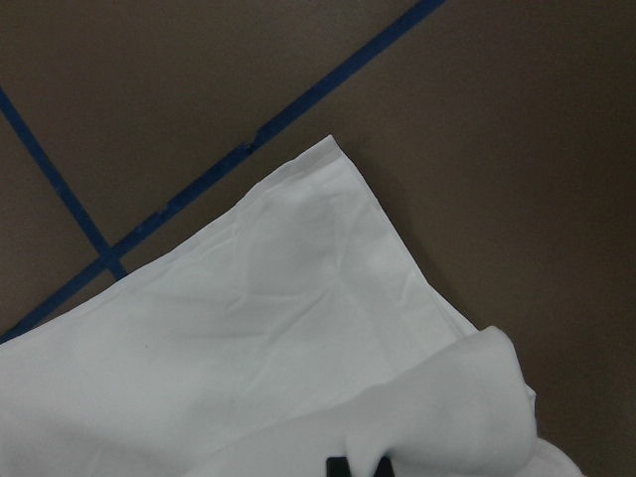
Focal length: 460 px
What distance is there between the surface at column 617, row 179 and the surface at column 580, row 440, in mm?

154

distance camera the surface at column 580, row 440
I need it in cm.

26.8

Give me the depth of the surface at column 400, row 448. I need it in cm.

16.6

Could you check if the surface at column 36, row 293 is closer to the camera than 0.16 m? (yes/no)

No

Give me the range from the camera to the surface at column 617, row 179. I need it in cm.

26.2

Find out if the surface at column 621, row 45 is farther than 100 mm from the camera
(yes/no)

Yes

